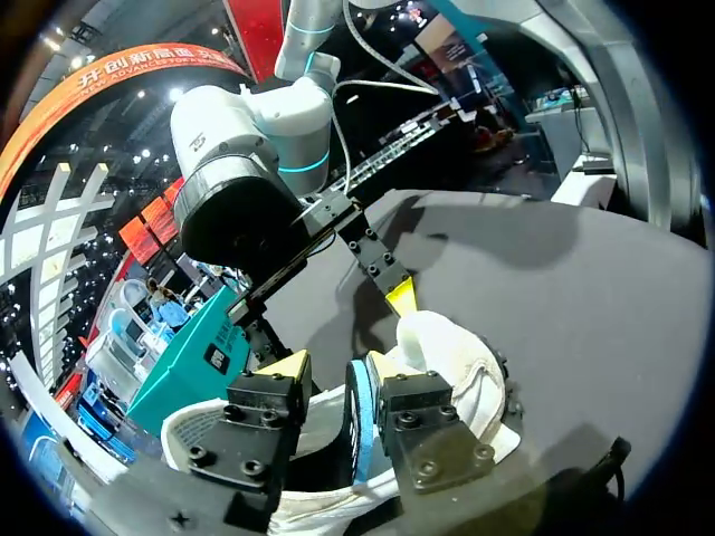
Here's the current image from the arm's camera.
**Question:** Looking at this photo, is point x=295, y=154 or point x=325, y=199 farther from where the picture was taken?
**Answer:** Point x=295, y=154.

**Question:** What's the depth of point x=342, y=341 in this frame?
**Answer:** 33.3cm.

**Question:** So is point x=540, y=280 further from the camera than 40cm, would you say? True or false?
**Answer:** False.

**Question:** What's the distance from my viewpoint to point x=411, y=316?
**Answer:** 10.7cm.

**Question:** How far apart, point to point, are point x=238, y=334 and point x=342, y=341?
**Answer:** 31.4cm.

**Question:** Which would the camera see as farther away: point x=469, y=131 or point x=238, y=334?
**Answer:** Point x=469, y=131.

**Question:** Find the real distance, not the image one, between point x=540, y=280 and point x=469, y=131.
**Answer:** 353.2cm.

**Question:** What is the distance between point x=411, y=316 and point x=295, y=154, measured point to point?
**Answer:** 25.8cm.

